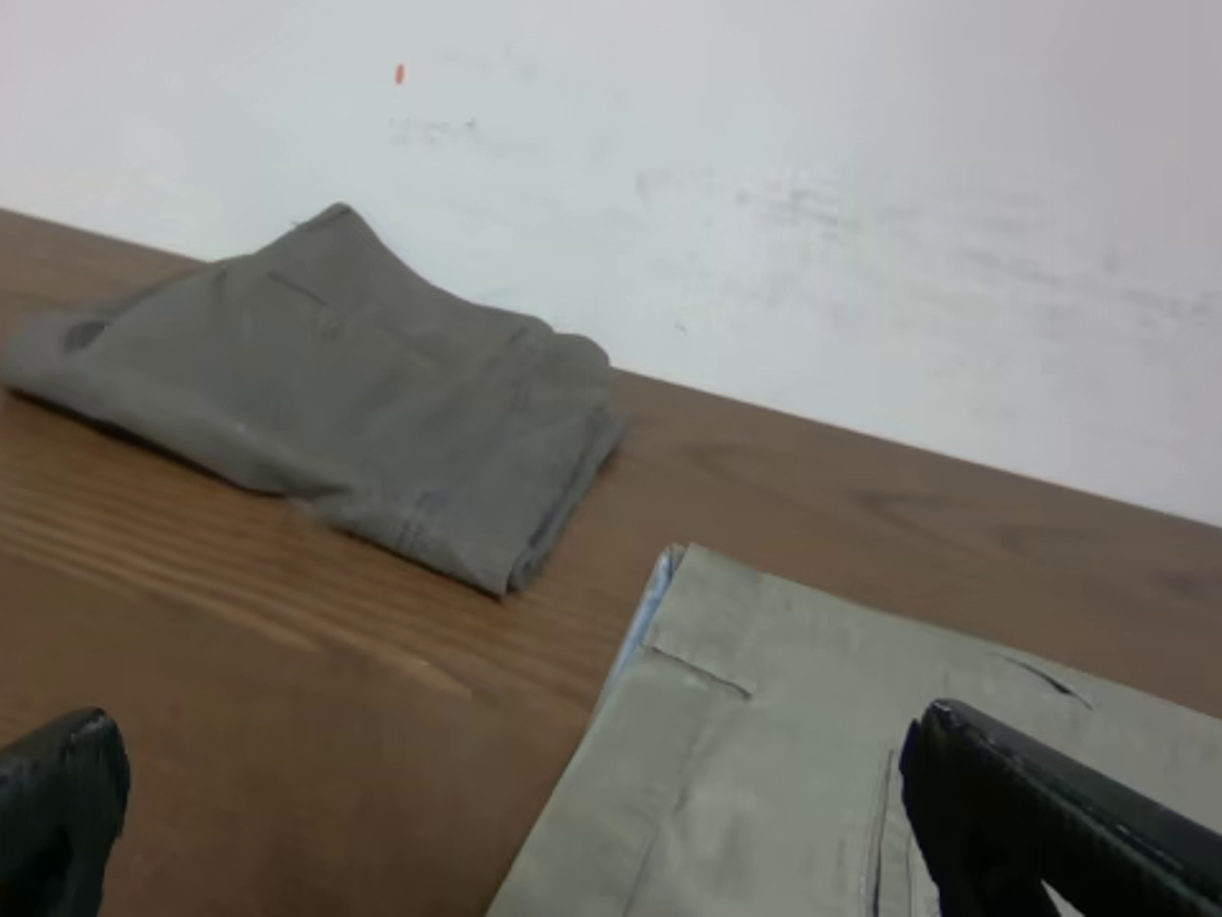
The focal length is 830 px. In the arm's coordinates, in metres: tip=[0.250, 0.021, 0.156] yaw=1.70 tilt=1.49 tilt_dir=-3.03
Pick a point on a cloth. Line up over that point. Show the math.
Cloth: at (378, 398)
Where the gripper would land: below the image
Offset right in the image ≈ -0.045 m
Offset up in the image ≈ 0.336 m
Image right, in the arm's axes = (cos(yaw), sin(yaw)) = (cos(1.70), sin(1.70)) = (-0.129, 0.992)
Image up, in the arm's axes = (-sin(yaw), cos(yaw)) = (-0.992, -0.129)
Move = offset right · image right + offset up · image up = -0.045 · (-0.129, 0.992) + 0.336 · (-0.992, -0.129) = (-0.328, -0.088) m
Target = tip + move = (0.250, 0.021) + (-0.328, -0.088) = (-0.078, -0.067) m
Distance to move = √((-0.328)² + (-0.088)²) = 0.340 m
Already lined up (within 0.02 m)? 0.340 ≥ 0.02, so no
